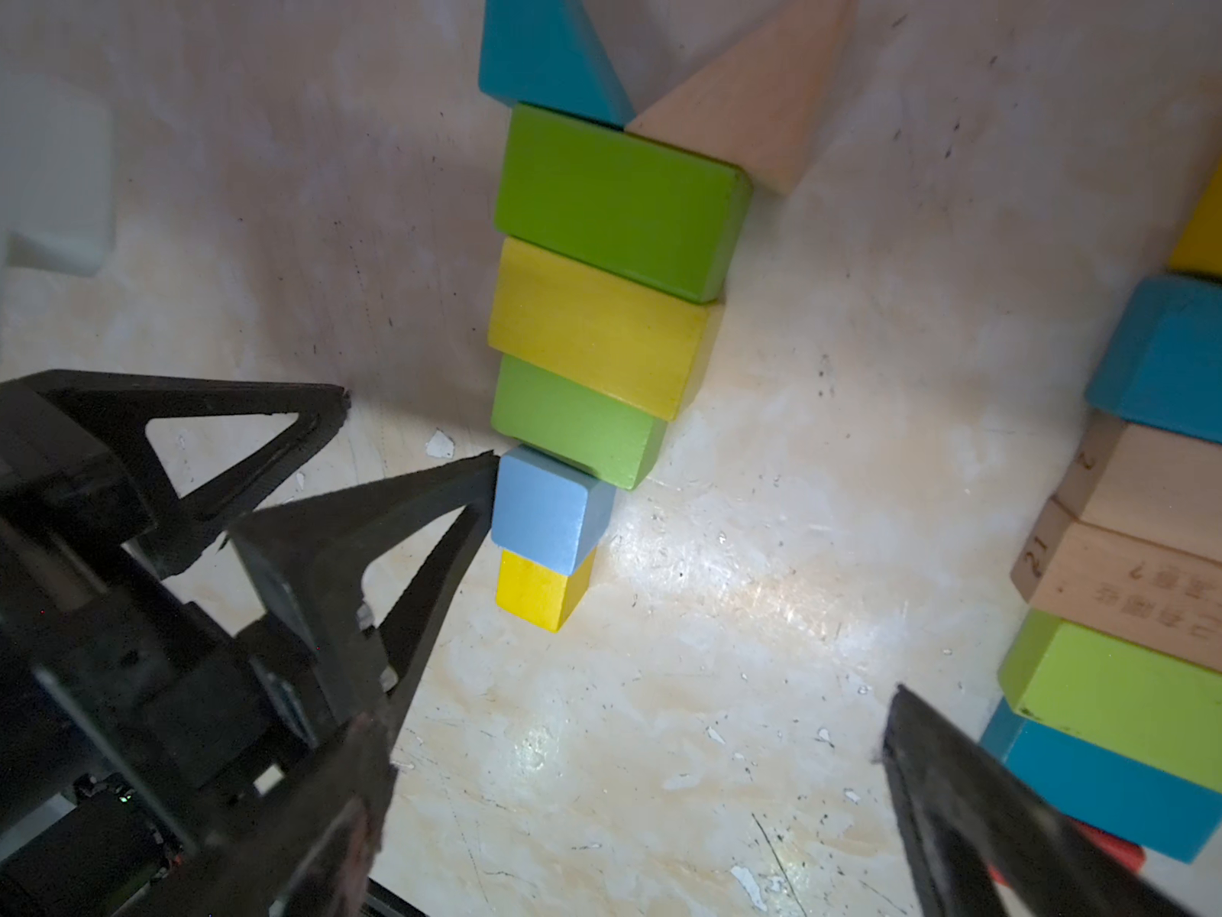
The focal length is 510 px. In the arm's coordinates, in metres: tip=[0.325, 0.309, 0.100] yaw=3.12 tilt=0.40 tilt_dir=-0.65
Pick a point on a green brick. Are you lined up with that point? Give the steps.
Green brick: at (638, 208)
Going straight down, the gripper lands at: (723, 542)
Gap right in the picture ~ -0.020 m
Gap up in the picture ~ 0.095 m
Picture right, in the arm's axes = (cos(yaw), sin(yaw)) = (cos(3.12), sin(3.12)) = (-1.000, 0.022)
Picture up, in the arm's axes = (-sin(yaw), cos(yaw)) = (-0.022, -1.000)
Move = gap right * picture right + gap up * picture up = -0.020 * (-1.000, 0.022) + 0.095 * (-0.022, -1.000) = (0.018, -0.095) m
New position = tip + move = (0.325, 0.309) + (0.018, -0.095) = (0.343, 0.214) m
Distance to move = sqrt(0.018**2 + (-0.095)**2) = 0.097 m
Lined up (within 0.02 m)? 0.097 >= 0.02, so no
